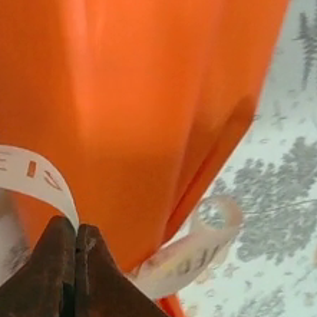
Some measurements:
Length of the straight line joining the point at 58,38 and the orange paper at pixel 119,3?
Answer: The orange paper at pixel 119,3 lies at a distance from the point at 58,38 of about 1.9 cm.
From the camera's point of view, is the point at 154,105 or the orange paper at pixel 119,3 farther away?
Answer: Of the orange paper at pixel 119,3 and the point at 154,105, the more distant from the viewpoint is the point at 154,105.
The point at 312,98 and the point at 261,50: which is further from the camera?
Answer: Checking the point at 312,98 against the point at 261,50, the farther from the camera turns out to be the point at 312,98.
